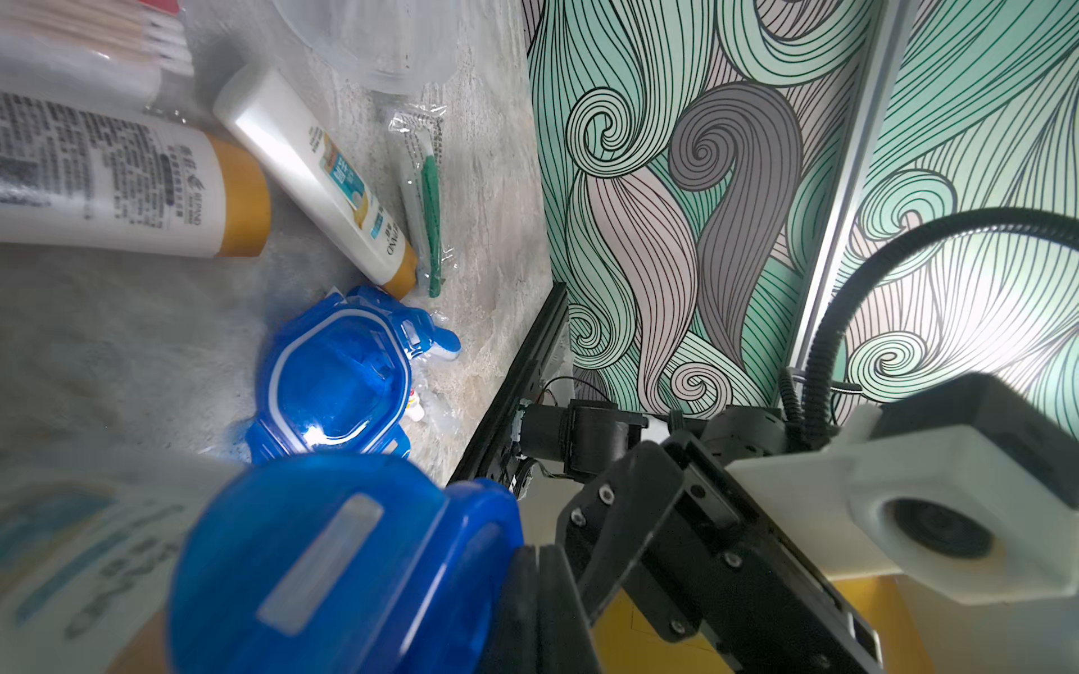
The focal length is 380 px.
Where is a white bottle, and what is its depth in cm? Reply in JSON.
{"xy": [260, 108], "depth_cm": 14.9}
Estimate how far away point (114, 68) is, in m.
0.121
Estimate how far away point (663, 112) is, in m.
0.534
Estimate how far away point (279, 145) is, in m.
0.157
